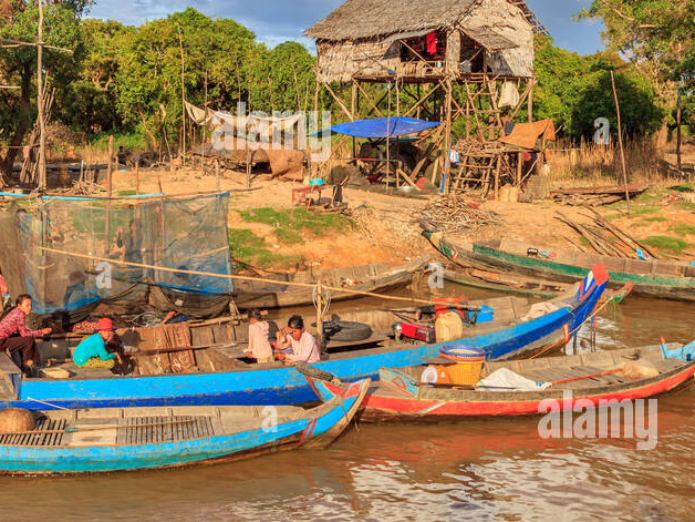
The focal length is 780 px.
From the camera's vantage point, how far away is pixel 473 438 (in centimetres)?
1213

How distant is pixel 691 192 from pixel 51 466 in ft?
79.6

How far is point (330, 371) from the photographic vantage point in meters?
12.4

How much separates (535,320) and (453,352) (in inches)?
114

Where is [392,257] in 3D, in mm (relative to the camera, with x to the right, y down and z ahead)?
(1245, -137, 23071)

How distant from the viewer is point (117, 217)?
1475 cm

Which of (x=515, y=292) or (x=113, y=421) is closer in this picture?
(x=113, y=421)

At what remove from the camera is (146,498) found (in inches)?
383

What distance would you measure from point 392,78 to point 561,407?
20939 millimetres

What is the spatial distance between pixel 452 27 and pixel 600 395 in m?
19.0

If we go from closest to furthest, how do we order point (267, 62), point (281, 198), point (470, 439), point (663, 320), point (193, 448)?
1. point (193, 448)
2. point (470, 439)
3. point (663, 320)
4. point (281, 198)
5. point (267, 62)

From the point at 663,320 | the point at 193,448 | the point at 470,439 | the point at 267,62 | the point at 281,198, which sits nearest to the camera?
the point at 193,448

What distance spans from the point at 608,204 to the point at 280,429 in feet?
66.9

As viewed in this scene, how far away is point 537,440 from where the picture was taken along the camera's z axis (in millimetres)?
12138

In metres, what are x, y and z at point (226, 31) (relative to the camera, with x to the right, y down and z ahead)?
(-6.75, -12.73, 42.05)

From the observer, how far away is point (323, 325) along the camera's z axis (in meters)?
13.7

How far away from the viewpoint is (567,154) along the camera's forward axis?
34.6 metres

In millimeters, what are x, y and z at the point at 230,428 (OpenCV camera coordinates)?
(-1582, 2207, 10588)

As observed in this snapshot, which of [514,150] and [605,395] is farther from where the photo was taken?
[514,150]

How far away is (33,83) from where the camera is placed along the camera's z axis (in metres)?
31.5

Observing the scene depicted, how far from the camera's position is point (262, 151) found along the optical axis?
31.4 meters

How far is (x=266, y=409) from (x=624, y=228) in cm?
1742

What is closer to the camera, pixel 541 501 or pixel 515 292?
pixel 541 501
